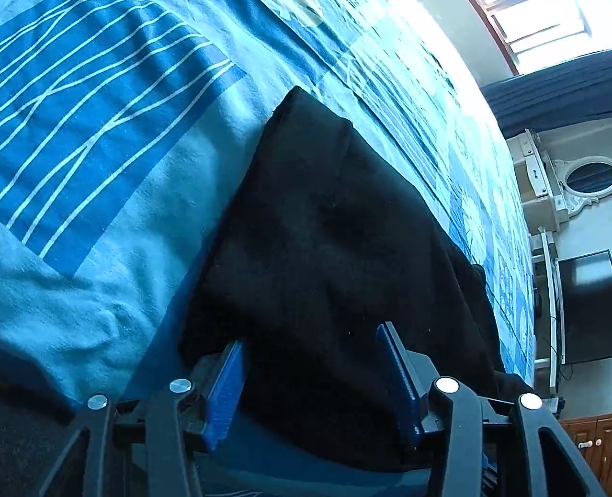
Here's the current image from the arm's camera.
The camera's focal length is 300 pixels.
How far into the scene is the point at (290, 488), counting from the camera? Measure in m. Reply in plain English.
Depth: 0.127 meters.
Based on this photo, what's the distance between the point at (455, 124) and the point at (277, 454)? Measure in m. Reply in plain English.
Around 0.625 meters.
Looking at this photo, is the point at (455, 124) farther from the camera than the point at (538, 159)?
no
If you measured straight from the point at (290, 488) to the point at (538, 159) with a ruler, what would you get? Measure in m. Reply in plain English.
roughly 3.072 meters
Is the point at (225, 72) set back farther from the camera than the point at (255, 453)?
yes
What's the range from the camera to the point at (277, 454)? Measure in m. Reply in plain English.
That's 0.121 meters.
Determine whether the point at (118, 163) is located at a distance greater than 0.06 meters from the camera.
yes
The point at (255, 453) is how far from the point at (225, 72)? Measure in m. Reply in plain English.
Somewhere around 0.206 meters.
